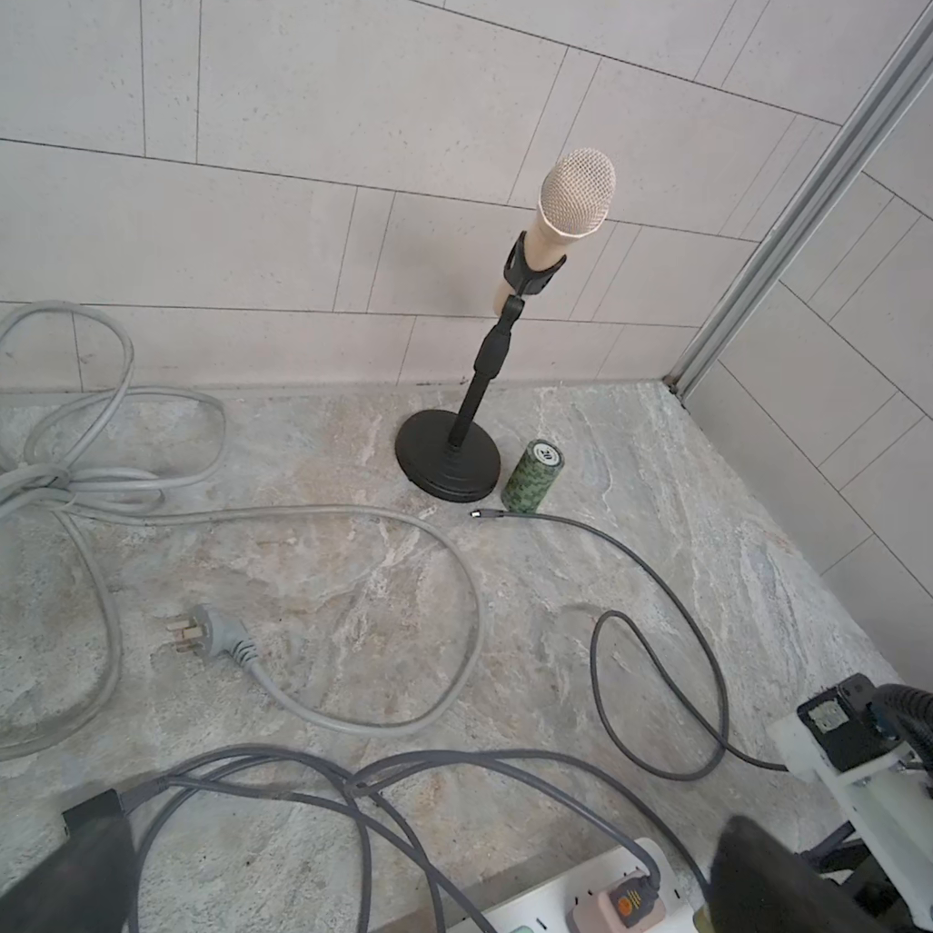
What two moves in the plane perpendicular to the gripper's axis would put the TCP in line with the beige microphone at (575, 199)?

It's 10.0 centimetres right and 7.0 centimetres up.

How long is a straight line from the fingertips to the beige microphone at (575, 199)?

It's 38.6 centimetres.

